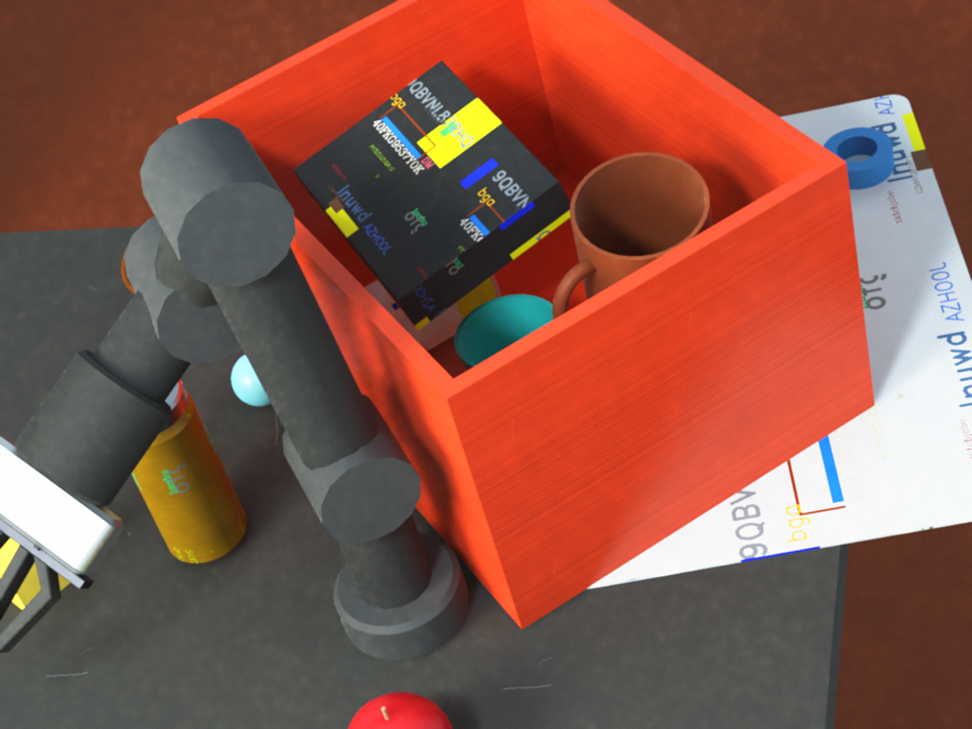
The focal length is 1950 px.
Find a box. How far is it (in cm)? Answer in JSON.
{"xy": [433, 193], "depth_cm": 137.5}
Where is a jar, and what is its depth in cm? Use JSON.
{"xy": [189, 487], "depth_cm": 135.1}
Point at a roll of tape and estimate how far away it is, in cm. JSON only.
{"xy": [865, 146], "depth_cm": 156.5}
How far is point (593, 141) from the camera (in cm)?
154.7
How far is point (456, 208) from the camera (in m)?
1.36
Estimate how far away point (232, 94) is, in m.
1.43
